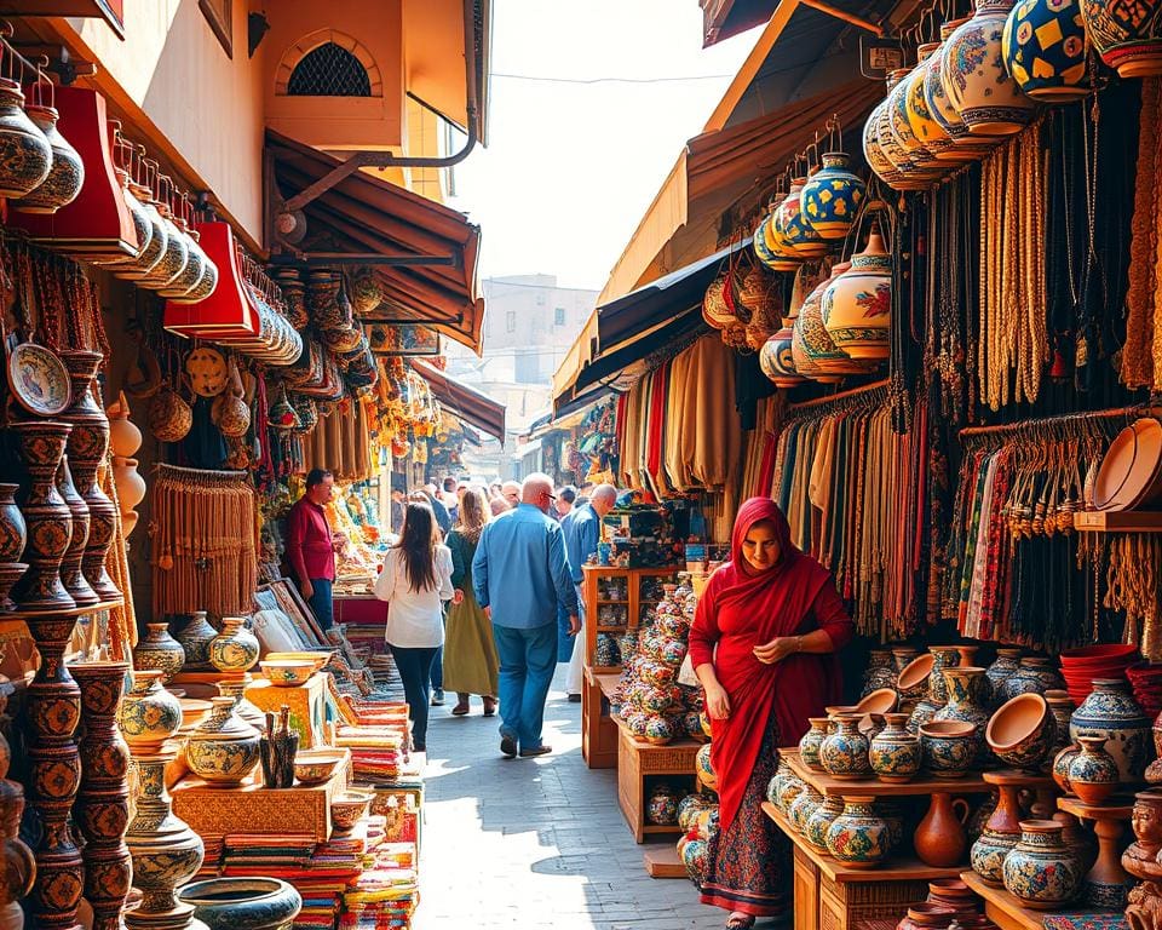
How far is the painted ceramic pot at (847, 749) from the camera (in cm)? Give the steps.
Endpoints: (843, 712), (843, 778)
Actual span ≈ 20.0 cm
Span in pixels = 778 - 712 = 66 px
Focal length ≈ 1360 px
Depth = focal length * actual span / span in pixels = 1360 * 20.0 / 66 = 412.1 cm
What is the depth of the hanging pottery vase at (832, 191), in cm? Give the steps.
Endpoints: (832, 152), (832, 241)
Actual span ≈ 29.0 cm
Span in pixels = 241 - 152 = 89 px
Depth = focal length * actual span / span in pixels = 1360 * 29.0 / 89 = 443.1 cm
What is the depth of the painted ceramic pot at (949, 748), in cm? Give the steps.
Endpoints: (920, 739), (980, 739)
Actual span ≈ 17.6 cm
Span in pixels = 980 - 920 = 60 px
Depth = focal length * actual span / span in pixels = 1360 * 17.6 / 60 = 398.9 cm
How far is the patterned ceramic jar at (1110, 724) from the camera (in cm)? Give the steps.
Endpoints: (1121, 679), (1121, 782)
Actual span ≈ 23.3 cm
Span in pixels = 782 - 679 = 103 px
Depth = focal length * actual span / span in pixels = 1360 * 23.3 / 103 = 307.7 cm
